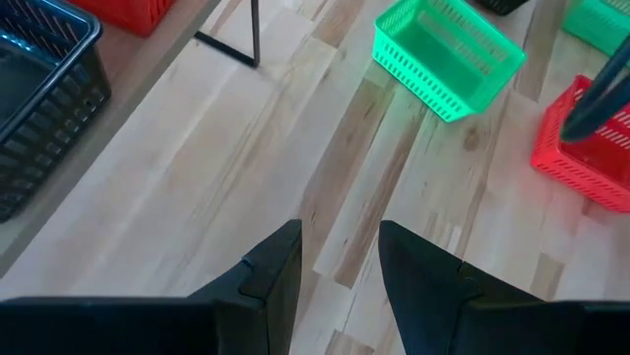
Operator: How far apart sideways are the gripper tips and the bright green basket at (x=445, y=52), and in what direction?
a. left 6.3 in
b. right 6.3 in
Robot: b
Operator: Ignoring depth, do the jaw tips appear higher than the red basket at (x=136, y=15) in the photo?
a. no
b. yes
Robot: a
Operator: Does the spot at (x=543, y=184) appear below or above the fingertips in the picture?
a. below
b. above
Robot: b
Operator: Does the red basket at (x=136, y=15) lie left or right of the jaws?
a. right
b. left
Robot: b
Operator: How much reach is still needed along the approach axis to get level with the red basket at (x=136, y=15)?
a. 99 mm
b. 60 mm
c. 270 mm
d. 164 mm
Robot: a
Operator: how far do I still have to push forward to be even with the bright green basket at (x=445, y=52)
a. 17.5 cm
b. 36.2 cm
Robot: b
